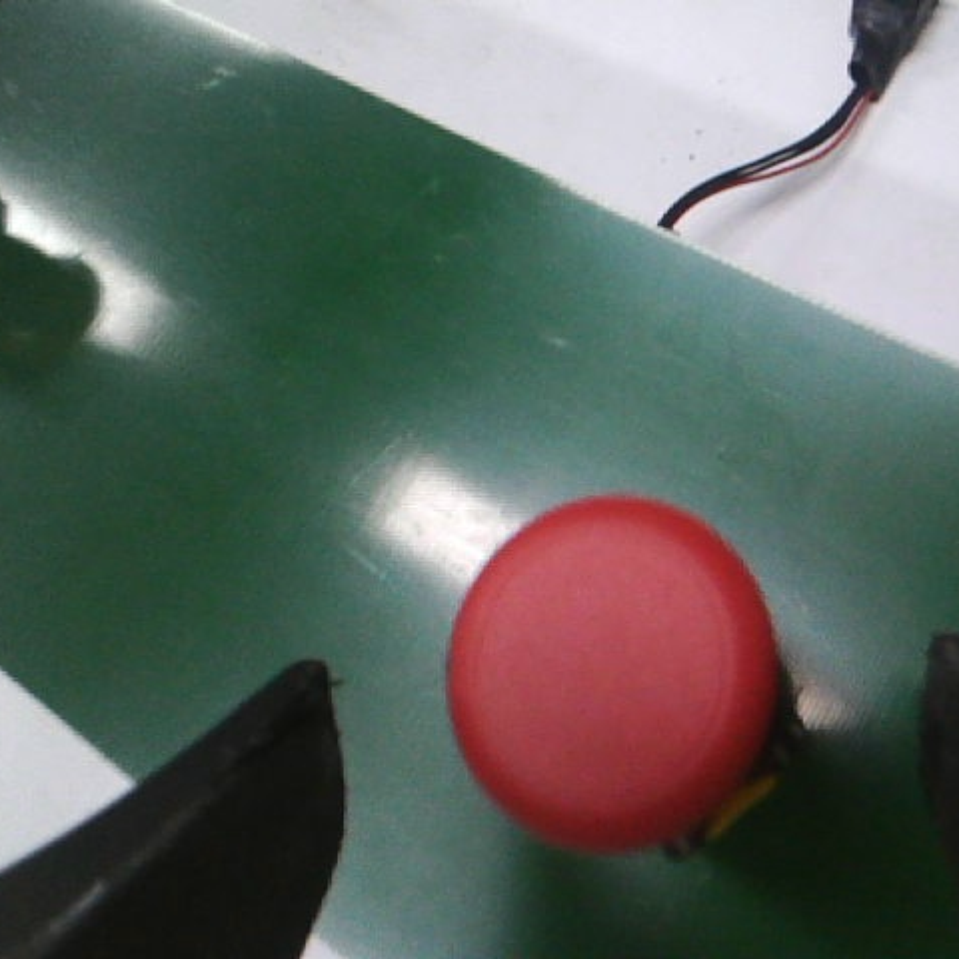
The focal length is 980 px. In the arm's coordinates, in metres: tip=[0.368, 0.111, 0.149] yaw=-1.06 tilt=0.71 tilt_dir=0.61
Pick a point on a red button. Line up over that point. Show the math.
Red button: at (614, 654)
Spot straight below the gripper: (644, 726)
Error right in the picture ≈ -0.001 m
Error up in the picture ≈ 0.006 m
Picture right, in the arm's axes = (cos(yaw), sin(yaw)) = (cos(-1.06), sin(-1.06)) = (0.489, -0.872)
Picture up, in the arm's axes = (-sin(yaw), cos(yaw)) = (0.872, 0.489)
Move = error right * picture right + error up * picture up = -0.001 * (0.489, -0.872) + 0.006 * (0.872, 0.489) = (0.005, 0.004) m
Goal = tip + move = (0.368, 0.111) + (0.005, 0.004) = (0.373, 0.115) m
Length of the move = sqrt(0.005^2 + 0.004^2) = 0.006 m
Lined up before the move (within 0.02 m)? 0.006 < 0.02, so yes
